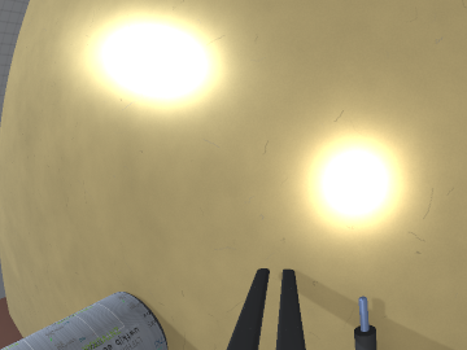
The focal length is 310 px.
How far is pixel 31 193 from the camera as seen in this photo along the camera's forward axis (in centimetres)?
30.8

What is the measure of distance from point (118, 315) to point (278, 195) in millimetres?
138

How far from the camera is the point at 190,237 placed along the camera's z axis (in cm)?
17.7

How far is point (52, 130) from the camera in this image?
0.262 m

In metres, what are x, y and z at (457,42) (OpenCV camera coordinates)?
(0.086, -0.056, 0.094)

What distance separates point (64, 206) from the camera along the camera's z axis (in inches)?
10.28

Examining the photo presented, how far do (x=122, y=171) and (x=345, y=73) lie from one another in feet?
0.503

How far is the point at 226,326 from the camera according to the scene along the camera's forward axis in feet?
0.564

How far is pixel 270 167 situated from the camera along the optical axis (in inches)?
5.69

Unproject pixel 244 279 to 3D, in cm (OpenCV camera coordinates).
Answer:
(0.5, 5.5, 16.0)

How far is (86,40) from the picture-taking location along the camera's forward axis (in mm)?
223

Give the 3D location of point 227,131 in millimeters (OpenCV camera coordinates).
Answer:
(-3, -22, 155)

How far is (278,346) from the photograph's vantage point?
9.4 cm

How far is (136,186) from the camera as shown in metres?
0.198

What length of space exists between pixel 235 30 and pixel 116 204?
0.140m
